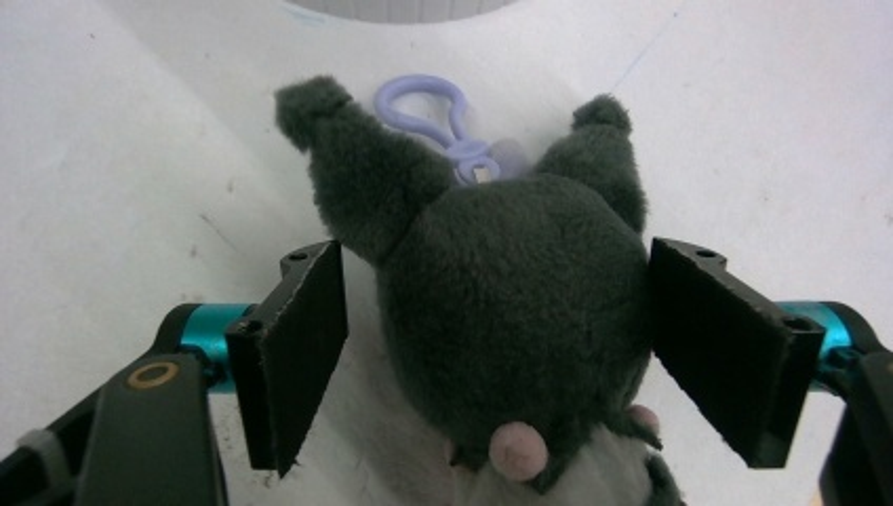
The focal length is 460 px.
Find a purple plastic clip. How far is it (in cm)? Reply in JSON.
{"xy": [466, 150], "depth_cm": 13.4}
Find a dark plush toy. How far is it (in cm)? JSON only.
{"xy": [506, 258], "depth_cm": 9.1}
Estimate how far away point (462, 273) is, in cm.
9.1
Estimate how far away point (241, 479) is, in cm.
10.3
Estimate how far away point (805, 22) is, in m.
0.169
